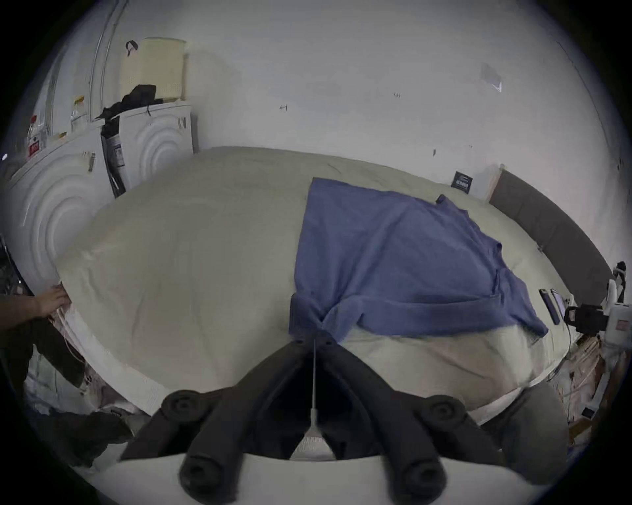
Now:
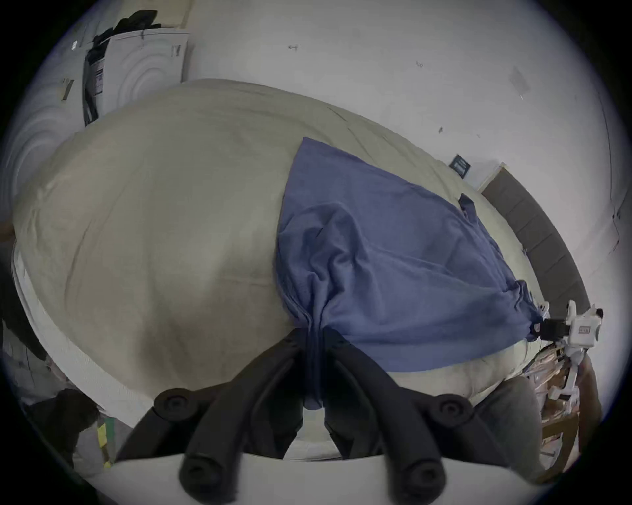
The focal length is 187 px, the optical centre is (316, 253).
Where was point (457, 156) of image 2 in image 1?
[457, 173]
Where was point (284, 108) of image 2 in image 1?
[286, 173]
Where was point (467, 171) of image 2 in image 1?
[470, 185]
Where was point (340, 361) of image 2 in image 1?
on the gripper
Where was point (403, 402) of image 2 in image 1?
on the gripper
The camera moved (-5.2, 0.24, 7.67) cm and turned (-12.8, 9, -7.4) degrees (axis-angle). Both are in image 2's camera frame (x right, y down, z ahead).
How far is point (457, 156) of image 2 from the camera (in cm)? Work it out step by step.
Match in image 1: (457, 173)
Lens distortion: too large to triangulate
Depth by eye ≈ 93.0 cm
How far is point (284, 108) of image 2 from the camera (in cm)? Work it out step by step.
Match in image 1: (286, 173)
Lens distortion: too large to triangulate
Depth by eye ≈ 41.1 cm
